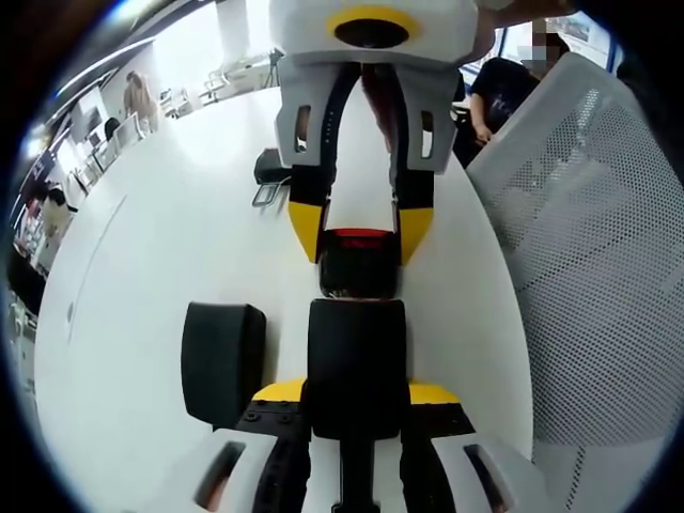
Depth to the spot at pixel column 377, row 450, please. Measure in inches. Approximately 3.8in.
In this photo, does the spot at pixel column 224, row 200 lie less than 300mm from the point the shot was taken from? Yes
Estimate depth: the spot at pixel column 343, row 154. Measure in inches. Looks like 8.7in.
